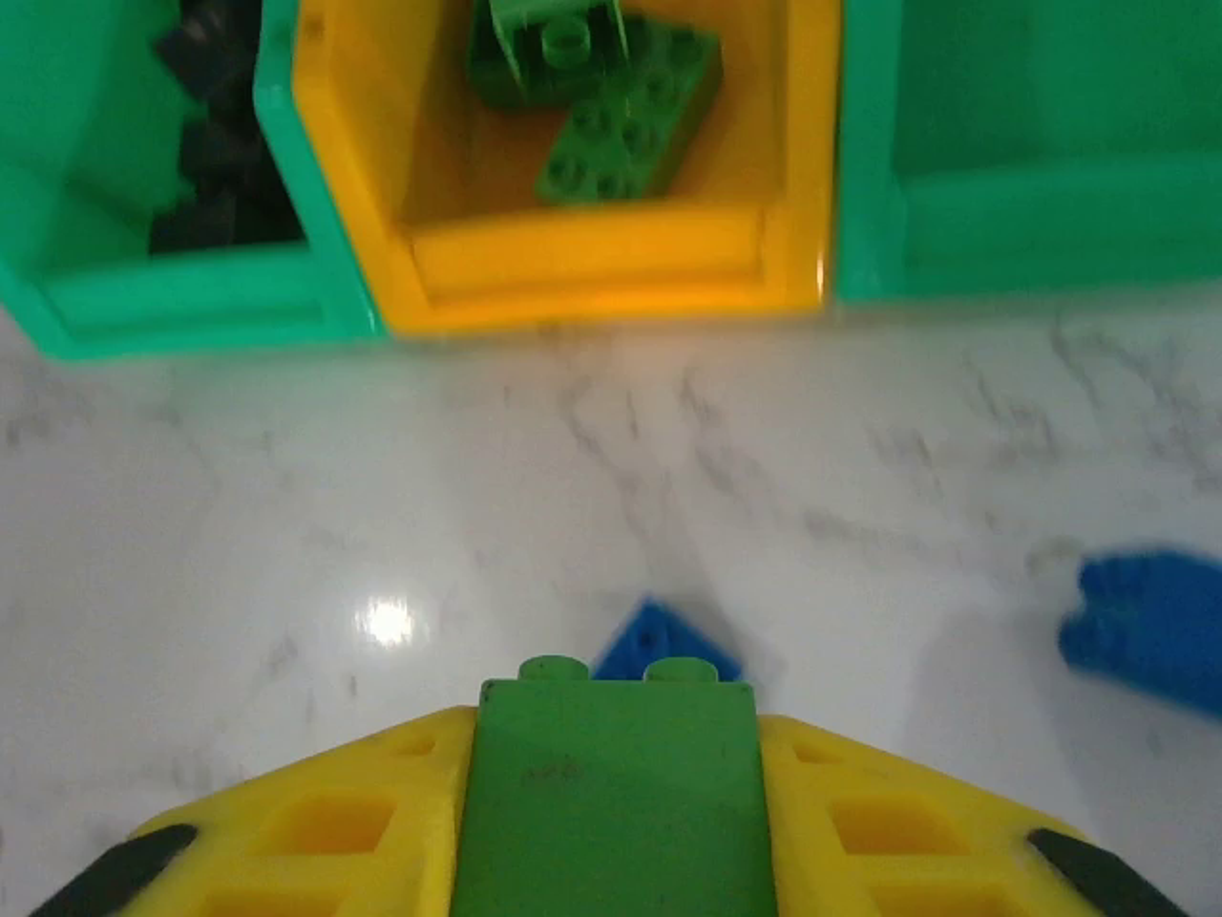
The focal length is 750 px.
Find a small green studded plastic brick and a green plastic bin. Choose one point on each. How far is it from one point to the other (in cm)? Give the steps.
Small green studded plastic brick: pixel (625, 138), depth ≈ 21.3 cm
Green plastic bin: pixel (96, 113), depth ≈ 24.8 cm
Gap in the image plane ≈ 17.7 cm
Depth gap = 24.8 - 21.3 = 3.5 cm
Straight-line distance = √(gap in the image plane² + depth gap²) = √(17.7² + 3.5²) = 18.0 cm
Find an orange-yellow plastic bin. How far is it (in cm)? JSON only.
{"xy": [430, 170], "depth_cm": 21.9}
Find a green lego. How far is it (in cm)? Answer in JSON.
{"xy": [617, 801], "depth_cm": 7.8}
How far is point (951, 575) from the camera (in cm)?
19.8
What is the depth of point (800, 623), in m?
0.204
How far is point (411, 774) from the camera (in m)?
0.073
